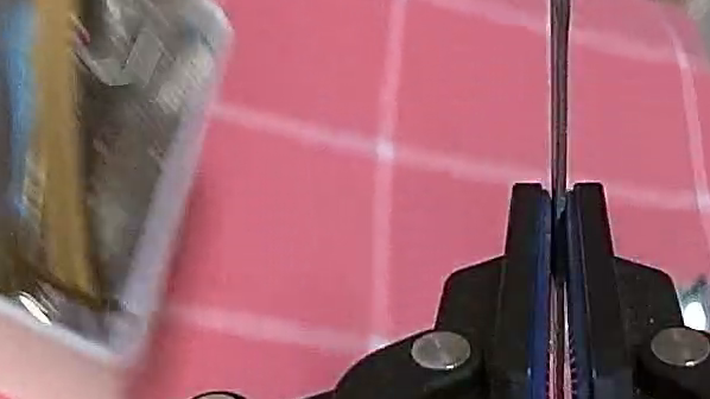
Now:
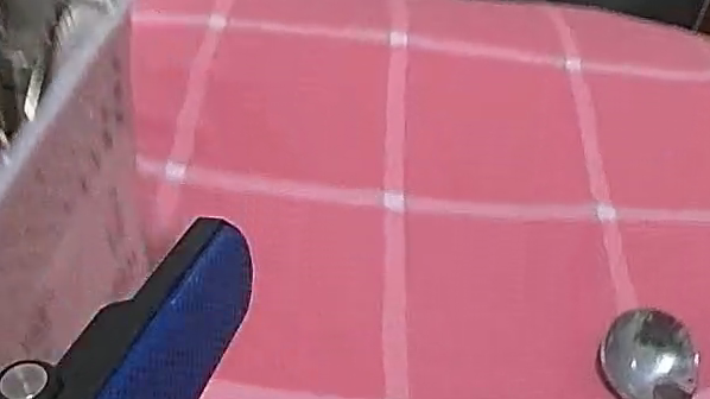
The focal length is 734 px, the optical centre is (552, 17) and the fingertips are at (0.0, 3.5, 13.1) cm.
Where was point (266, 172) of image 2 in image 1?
[275, 109]
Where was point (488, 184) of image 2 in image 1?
[467, 143]
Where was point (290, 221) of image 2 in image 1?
[294, 163]
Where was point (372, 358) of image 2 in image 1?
[358, 309]
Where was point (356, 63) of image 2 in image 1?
[361, 4]
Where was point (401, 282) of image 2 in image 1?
[387, 236]
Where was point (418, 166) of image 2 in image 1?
[409, 119]
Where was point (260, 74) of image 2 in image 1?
[273, 5]
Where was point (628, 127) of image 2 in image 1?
[591, 100]
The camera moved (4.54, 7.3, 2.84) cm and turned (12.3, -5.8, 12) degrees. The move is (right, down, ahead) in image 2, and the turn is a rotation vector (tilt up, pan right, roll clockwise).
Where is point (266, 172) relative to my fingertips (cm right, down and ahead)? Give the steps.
Same point in image 1: (275, 109)
Lens distortion: significant, but it mostly cancels in the depth
Corrected for the turn = (275, 109) rotated by (-12.3, 5.8, -12) degrees = (385, 320)
Shift in y = 320 - 172 = 148 px
Pixels from centre = 320 - 17 = 303 px
Depth = (focal length * move down - pixels from centre * move ahead) / shift = (734 * 7.3 - 303 * 2.84) / 148 = (5358.2 - 860.52) / 148 = 4497.68 / 148 = 30.4 cm
Right of the camera ~ -12.7 cm
Down from the camera ~ 6.9 cm
From the fingertips = (right, down, depth) - fingertips = (-12.7, 6.9, 30.4) - (0.0, 3.5, 13.1) = (-12.7, 3.4, 17.3) cm
Between the fingers? no
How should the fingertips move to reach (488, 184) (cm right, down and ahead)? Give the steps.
Same point in image 1: (467, 143)
Lens distortion: small
Corrected for the turn = (467, 143) rotated by (-12.3, 5.8, -12) degrees = (585, 320)
Shift in y = 320 - 184 = 136 px
Pixels from centre = 320 - 17 = 303 px
Depth = (focal length * move down - pixels from centre * move ahead) / shift = (734 * 7.3 - 303 * 2.84) / 136 = (5358.2 - 860.52) / 136 = 4497.68 / 136 = 33.1 cm
Right of the camera ~ -3.0 cm
Down from the camera ~ 7.7 cm
From the fingertips = (right, down, depth) - fingertips = (-3.0, 7.7, 33.1) - (0.0, 3.5, 13.1) = (-3.0, 4.2, 20.0) cm
Between the fingers? no
